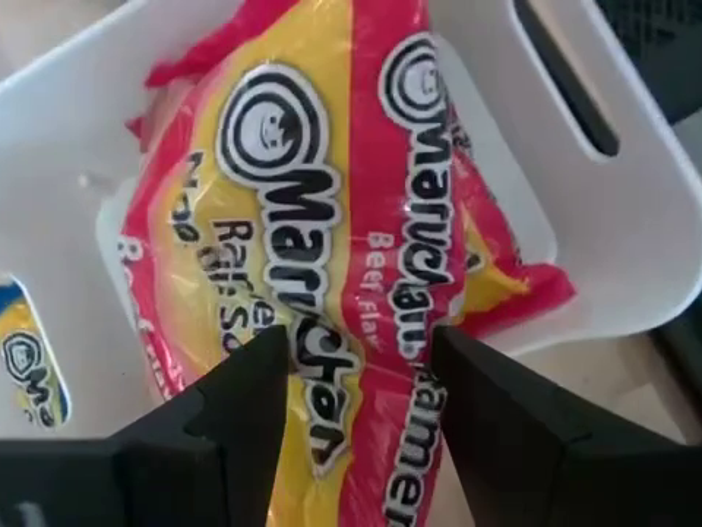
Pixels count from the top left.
Which direction, right or left, gets the white bin at (0, 202) over to the packet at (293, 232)?
A: left
B: right
B

Are the gripper's fingertips right or left of the round logo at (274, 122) from this viewpoint?
A: right
B: left
A

Compared to the packet, which way vertically is the round logo in the image, down or up?
A: up
B: down
A

Depth from the camera, the round logo as reference: is the white bin at (0, 202) farther or closer?
A: closer
B: farther
B

